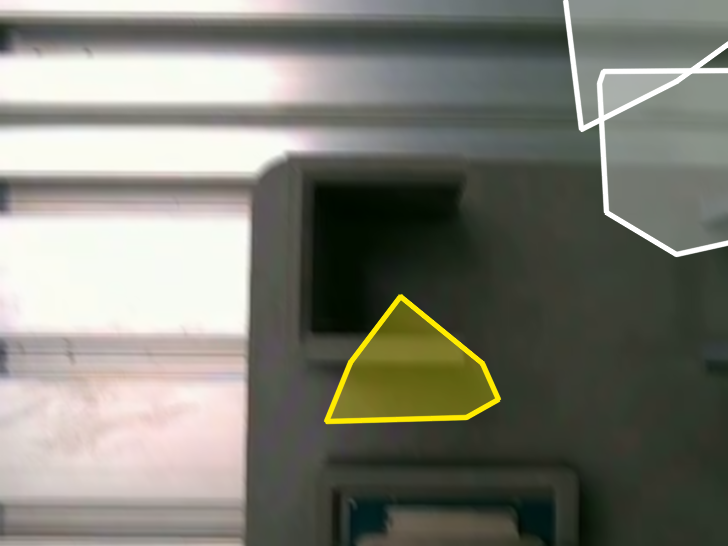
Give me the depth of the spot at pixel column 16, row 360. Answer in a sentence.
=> I'd say 18.0 cm.
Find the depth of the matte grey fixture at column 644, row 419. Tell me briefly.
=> About 16.3 cm.
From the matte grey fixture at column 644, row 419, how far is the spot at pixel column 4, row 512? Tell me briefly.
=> Roughly 15.8 cm.
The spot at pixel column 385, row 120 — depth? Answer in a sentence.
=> That's 18.0 cm.
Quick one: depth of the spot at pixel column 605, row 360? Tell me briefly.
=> 16.4 cm, roughly.
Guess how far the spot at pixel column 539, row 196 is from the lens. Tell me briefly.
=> 16.9 cm or so.
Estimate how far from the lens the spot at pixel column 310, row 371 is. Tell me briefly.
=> 16.8 cm, roughly.
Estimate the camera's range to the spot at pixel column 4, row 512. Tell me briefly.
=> Maybe 17.7 cm.
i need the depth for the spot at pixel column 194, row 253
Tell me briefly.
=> Roughly 17.9 cm from the viewpoint.
